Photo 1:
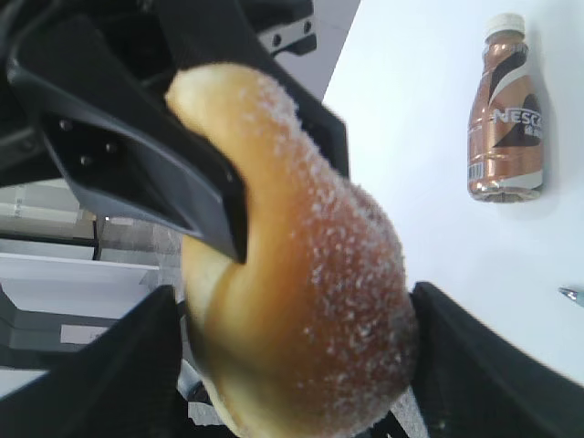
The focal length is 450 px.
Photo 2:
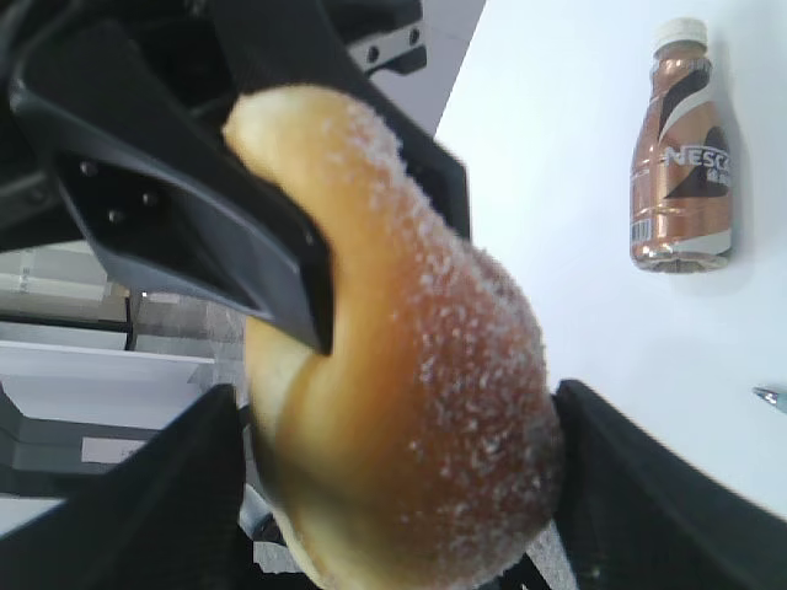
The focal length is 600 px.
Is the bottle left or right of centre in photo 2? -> right
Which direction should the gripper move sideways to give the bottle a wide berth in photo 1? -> left
